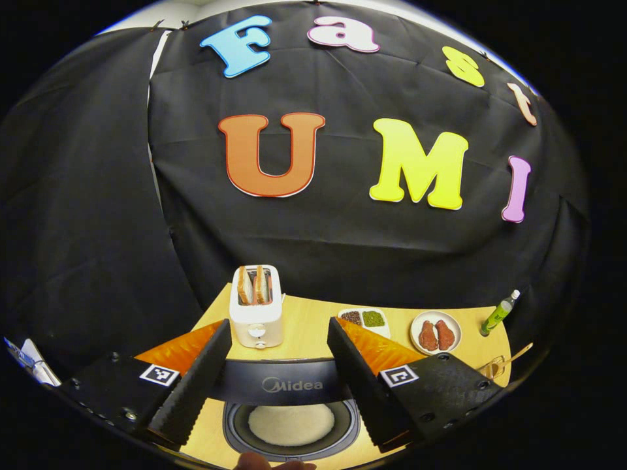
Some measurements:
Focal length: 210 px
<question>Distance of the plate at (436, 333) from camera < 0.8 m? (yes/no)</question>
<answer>Yes.</answer>
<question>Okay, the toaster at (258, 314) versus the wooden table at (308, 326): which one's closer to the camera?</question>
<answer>The toaster.</answer>
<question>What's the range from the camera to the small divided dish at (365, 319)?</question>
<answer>About 0.547 m.</answer>
